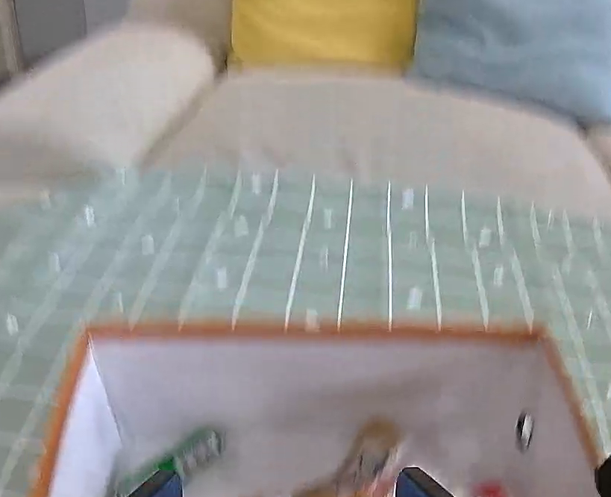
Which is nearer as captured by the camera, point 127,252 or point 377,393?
point 377,393

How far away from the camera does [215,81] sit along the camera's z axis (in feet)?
3.56

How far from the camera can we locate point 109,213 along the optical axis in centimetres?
64.5

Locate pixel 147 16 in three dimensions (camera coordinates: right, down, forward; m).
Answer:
(-0.357, -0.553, 1.187)

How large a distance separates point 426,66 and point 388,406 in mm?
820

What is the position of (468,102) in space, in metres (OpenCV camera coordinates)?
(0.290, -0.270, 0.956)

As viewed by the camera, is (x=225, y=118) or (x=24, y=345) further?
(x=225, y=118)

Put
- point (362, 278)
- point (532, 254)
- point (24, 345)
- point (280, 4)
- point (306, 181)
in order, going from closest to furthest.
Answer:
point (24, 345), point (362, 278), point (532, 254), point (306, 181), point (280, 4)

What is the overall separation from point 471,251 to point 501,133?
0.35 meters

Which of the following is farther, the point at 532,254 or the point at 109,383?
the point at 532,254

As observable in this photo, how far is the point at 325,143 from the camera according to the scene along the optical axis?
0.79 meters

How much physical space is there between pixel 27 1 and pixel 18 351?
259.3 cm

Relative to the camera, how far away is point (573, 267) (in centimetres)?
59.4

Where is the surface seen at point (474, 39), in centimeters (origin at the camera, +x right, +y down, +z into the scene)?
(31.6, -40.5, 97.5)

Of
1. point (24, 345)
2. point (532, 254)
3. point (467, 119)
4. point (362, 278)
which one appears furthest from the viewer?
point (467, 119)

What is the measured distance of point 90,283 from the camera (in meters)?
0.54

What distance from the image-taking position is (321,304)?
0.52 m

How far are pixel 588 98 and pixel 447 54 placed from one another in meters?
0.28

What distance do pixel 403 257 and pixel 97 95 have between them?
55.5 cm

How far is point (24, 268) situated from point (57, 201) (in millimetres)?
144

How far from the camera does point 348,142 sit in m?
0.79

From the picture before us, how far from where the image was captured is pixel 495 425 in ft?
1.25

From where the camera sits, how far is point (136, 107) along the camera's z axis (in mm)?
848
